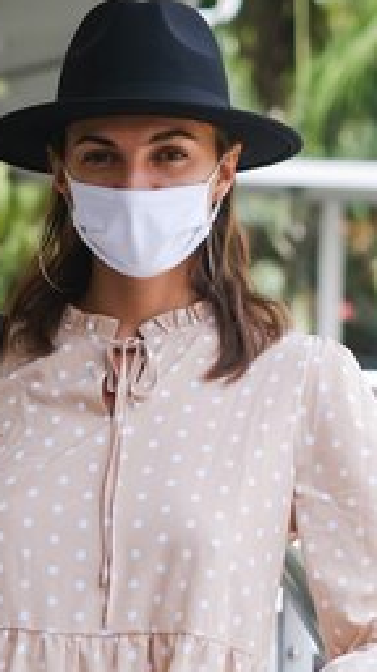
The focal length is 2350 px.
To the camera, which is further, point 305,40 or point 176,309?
point 305,40

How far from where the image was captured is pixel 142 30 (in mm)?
2378

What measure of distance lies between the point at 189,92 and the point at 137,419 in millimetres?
332

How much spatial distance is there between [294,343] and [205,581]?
28 cm

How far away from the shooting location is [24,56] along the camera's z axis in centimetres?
1671

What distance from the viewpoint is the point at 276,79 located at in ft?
77.7

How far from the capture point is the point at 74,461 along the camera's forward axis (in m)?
2.28

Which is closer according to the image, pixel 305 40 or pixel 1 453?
pixel 1 453

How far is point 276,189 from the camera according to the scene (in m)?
17.5

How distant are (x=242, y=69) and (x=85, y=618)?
21491 mm

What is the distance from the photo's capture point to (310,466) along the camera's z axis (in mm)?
2323

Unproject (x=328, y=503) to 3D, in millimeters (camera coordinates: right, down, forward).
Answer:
(137, 164, 2307)

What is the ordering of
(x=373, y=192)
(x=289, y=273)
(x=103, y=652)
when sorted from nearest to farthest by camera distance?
1. (x=103, y=652)
2. (x=373, y=192)
3. (x=289, y=273)

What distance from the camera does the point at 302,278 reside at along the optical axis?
69.4 feet

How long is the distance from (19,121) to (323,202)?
1569 cm

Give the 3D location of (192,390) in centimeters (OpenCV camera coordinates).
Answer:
(0, 5, 232)

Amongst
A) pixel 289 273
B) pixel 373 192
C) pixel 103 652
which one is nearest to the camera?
pixel 103 652

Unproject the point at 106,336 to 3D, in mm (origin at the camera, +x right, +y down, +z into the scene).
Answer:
(-83, 0, 2377)

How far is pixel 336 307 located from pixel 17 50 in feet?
11.0

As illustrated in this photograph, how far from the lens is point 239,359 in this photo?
233cm

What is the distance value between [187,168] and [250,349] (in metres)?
0.20

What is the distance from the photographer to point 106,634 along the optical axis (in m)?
2.21
